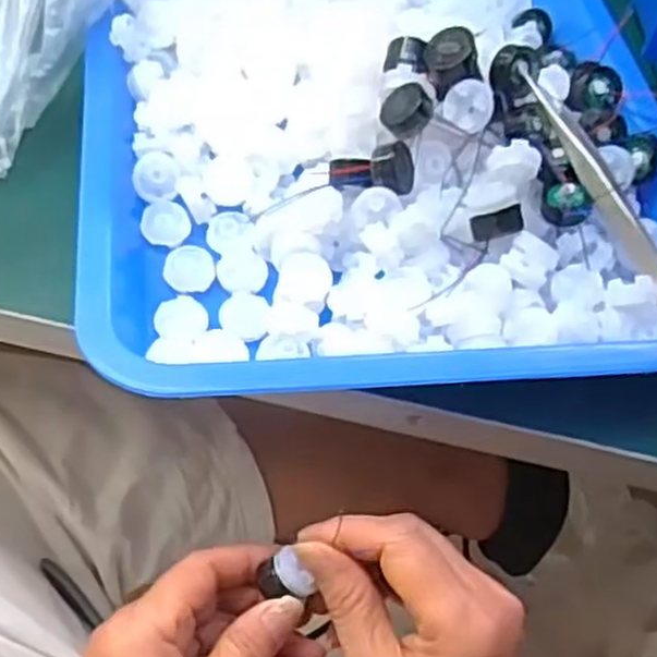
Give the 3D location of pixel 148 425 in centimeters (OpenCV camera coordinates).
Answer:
(-10.7, 5.9, 48.6)

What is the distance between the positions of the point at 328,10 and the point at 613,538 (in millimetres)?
437

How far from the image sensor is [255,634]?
29.9 cm

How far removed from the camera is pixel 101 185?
353 mm

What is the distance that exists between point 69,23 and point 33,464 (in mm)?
221

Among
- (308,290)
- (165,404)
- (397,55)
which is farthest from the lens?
(165,404)

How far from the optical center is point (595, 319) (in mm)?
340

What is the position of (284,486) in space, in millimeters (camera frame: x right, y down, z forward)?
(-28, 102, 517)

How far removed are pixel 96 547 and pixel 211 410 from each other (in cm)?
11.1

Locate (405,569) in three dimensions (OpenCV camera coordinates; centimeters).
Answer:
(2.8, 8.6, 28.6)

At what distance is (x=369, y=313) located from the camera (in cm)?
33.3

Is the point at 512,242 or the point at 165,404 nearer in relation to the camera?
the point at 512,242

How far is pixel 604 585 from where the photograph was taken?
0.639m

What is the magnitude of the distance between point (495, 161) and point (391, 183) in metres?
0.045

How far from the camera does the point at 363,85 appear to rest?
1.304 feet

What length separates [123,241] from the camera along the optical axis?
36.3cm

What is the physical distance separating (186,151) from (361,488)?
24.5 cm

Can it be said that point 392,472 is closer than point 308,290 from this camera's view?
No

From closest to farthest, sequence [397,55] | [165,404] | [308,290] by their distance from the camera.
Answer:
[308,290], [397,55], [165,404]

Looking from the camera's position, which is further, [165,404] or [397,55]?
[165,404]

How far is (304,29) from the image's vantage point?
0.418 metres

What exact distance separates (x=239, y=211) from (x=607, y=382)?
0.558ft

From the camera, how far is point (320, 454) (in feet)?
1.717
